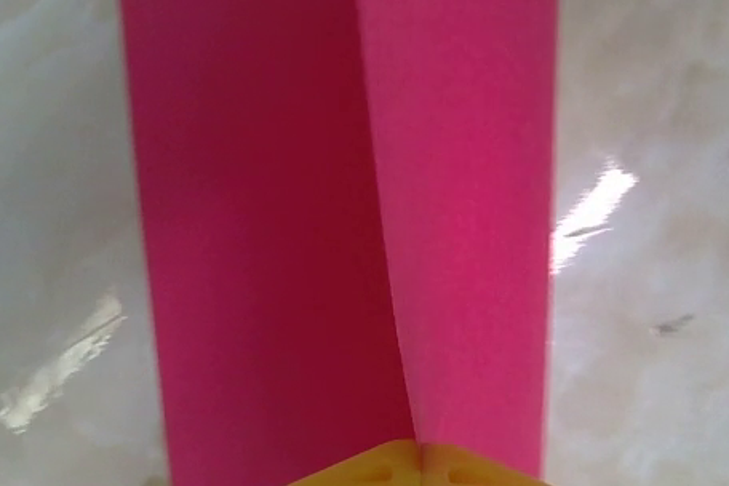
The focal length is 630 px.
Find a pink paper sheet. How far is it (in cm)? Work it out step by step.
Position in the image: (280, 371)
Edge pixels: (141, 193), (547, 193)
Size in the image = 547 − 141 = 406 px
Physical size ≈ 9.6 cm
Depth = focal length × physical size / size in the image = 630 × 9.6 / 406 = 14.9 cm
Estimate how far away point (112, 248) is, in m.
0.135
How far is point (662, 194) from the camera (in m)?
0.171
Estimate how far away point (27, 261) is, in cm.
13.1
